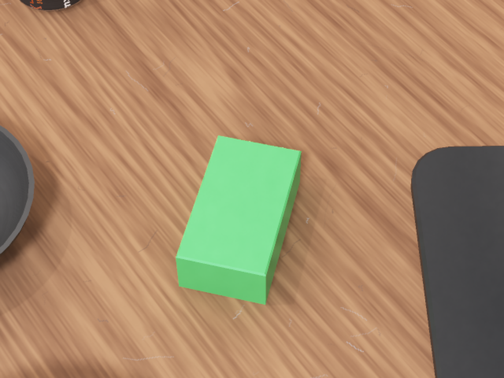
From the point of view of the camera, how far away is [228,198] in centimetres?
58.0

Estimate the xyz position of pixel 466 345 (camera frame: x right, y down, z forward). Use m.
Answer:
(0.111, 0.081, 0.549)

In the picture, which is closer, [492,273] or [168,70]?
[492,273]

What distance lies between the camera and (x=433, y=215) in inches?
23.53

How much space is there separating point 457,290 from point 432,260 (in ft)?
0.074

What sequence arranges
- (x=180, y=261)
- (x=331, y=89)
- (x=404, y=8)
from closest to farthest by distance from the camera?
(x=180, y=261)
(x=331, y=89)
(x=404, y=8)

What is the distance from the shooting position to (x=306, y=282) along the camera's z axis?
583 mm

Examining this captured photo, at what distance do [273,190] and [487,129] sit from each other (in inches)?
5.96

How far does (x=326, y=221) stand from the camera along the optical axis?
1.993ft

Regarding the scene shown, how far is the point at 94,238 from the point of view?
0.601 meters

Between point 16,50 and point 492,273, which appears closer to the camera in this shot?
point 492,273

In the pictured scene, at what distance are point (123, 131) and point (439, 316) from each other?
0.223 metres

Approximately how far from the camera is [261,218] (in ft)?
1.875

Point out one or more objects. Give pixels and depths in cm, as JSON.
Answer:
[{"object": "block", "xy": [239, 220], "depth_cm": 57.1}]

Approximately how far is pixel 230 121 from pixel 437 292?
0.560ft

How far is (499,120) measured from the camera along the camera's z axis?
65.2cm

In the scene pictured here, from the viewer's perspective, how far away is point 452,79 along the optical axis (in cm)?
67.3

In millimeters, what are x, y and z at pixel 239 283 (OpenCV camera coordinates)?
(-7, 50, 563)
